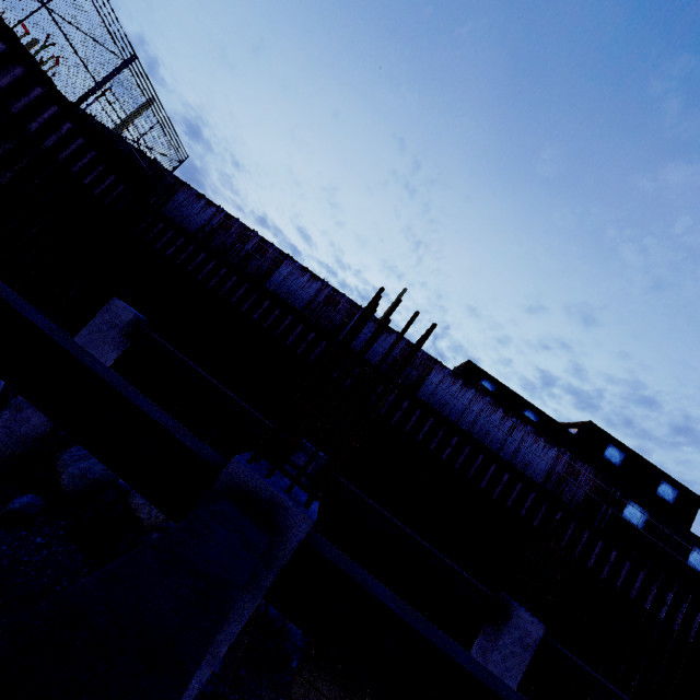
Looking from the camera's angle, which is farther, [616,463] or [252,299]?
[616,463]

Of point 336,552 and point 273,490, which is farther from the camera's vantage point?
point 336,552

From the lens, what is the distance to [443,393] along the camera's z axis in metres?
14.5

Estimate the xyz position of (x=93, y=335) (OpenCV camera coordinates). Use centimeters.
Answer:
(-527, -30, 719)

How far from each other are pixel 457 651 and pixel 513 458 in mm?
13522

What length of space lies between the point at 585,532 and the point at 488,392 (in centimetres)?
561

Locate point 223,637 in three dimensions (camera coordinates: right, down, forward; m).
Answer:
(-0.67, 1.52, 1.86)

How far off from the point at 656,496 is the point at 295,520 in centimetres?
2144

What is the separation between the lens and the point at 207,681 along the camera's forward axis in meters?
6.20

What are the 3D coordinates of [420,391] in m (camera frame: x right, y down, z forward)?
(2.92, 1.70, 14.51)

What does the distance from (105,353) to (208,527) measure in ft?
24.6

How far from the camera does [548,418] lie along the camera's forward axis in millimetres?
19531

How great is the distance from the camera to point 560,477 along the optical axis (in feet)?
45.9

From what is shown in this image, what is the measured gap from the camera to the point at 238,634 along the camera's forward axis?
23.9 ft

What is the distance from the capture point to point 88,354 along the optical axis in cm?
252

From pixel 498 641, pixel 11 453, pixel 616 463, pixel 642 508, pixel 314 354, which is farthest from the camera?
pixel 616 463

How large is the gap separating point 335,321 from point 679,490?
713 inches

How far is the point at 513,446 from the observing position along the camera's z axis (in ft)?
46.5

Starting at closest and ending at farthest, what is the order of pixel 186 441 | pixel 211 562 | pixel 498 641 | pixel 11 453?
1. pixel 211 562
2. pixel 186 441
3. pixel 498 641
4. pixel 11 453

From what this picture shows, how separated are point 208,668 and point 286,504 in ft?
2.86

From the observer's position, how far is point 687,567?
13.5 metres

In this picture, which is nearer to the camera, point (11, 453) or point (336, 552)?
point (336, 552)

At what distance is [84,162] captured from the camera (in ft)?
34.3
